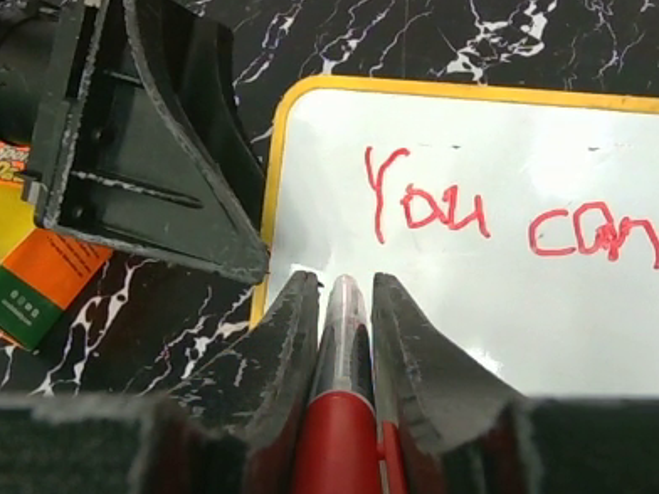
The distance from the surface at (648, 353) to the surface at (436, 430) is 0.198 meters.
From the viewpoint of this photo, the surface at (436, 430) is 0.064 meters away.
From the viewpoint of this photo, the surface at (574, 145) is 0.240 meters away.
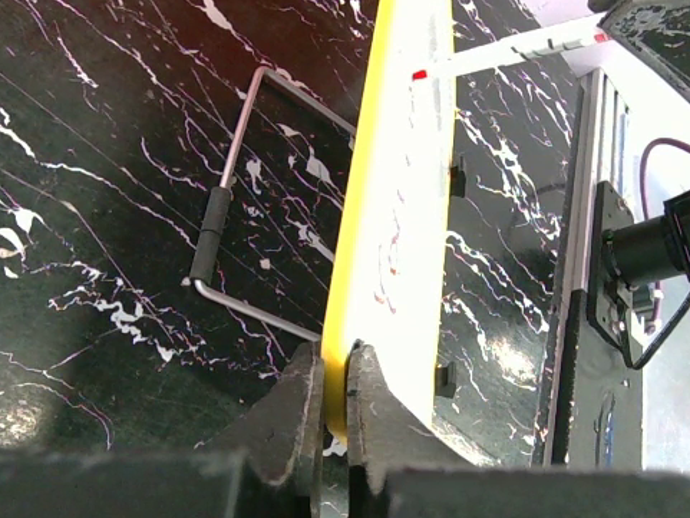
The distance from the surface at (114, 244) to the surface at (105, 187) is 0.028 meters.
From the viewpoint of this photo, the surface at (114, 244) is 0.251 meters away.
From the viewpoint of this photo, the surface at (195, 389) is 0.255 meters away.
